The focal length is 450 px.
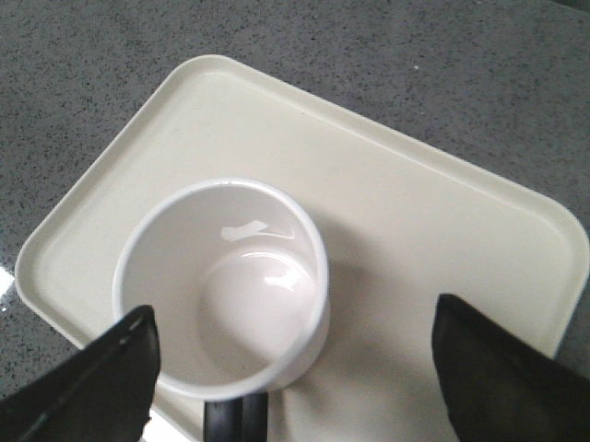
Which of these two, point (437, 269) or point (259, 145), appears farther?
point (259, 145)

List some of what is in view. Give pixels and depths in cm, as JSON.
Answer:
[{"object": "plate", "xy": [433, 222], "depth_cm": 28.0}, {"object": "empty mug", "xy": [222, 286], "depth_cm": 28.1}, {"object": "handle", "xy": [237, 421], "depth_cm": 20.6}]

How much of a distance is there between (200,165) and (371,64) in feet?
0.48

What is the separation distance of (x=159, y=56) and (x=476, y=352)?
13.70 inches

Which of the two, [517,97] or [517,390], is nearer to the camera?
[517,390]

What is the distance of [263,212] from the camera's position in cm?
23.4

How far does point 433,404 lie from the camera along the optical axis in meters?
0.24

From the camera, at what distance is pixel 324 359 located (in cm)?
25.6

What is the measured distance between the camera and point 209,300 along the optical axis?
0.912 ft

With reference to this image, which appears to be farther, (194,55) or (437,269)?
(194,55)

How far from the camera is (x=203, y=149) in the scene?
1.065 feet

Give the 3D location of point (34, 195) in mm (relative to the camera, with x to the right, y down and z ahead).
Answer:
(-185, -11, 329)

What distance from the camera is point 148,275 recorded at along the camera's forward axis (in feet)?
0.75

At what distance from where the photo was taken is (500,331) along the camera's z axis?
95 millimetres

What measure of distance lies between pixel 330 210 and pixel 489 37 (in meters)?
0.18

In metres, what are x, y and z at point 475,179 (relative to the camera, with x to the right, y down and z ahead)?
(0.113, -0.019, 0.282)

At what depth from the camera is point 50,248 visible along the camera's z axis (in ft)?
1.00

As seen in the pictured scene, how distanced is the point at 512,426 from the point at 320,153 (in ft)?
0.80
